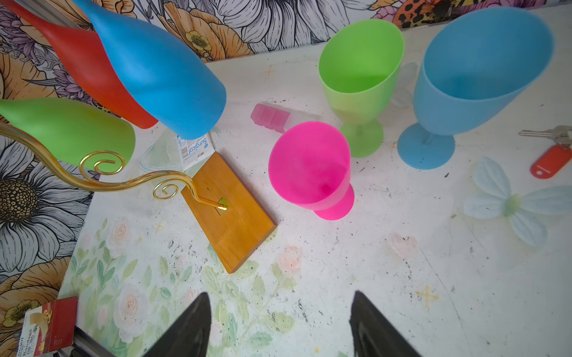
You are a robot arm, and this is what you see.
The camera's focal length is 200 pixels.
How far must the end effector move forward until its tips are level with the pale butterfly at column 485, row 208?
(a) 16.8 cm (b) 34.9 cm

a

Sideways distance, fingertips to the pale butterfly at column 485, row 208?
(a) left 27.4 cm (b) right 27.4 cm

b

